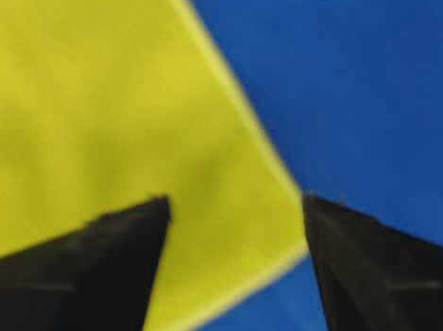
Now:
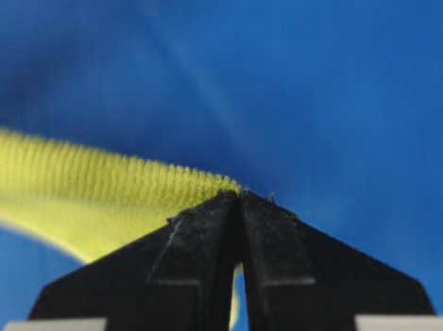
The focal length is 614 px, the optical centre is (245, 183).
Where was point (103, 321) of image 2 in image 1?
on the gripper
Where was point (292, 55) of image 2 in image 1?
[298, 60]
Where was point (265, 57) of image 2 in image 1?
[269, 59]
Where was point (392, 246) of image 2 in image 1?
hidden
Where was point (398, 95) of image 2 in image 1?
[408, 120]
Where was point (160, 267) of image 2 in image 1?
on the gripper
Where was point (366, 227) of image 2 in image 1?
hidden
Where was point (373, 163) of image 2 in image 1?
[373, 190]
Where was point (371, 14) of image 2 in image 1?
[389, 30]
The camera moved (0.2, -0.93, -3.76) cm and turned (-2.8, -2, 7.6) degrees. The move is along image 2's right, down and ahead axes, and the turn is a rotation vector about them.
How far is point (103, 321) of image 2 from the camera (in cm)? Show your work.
In image 1: it moves with the camera, so can't triangulate
Depth ≈ 7.8 cm
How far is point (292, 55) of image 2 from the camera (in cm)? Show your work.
In image 1: (298, 60)
Lens distortion: small
Without the rotation = (298, 60) rotated by (2.8, 2, -7.6) degrees = (301, 21)
Disparity in y = 21 - 55 = -34 px
Pixels from centre = 21 - 183 = -162 px
Depth = (focal length · move down - pixels from centre · move ahead) / disparity = (614 · (-0.93) - (-162) · (-3.76)) / (-34) = (-571.02 - 609.12) / (-34) = -1180.14 / (-34) = 34.7 cm
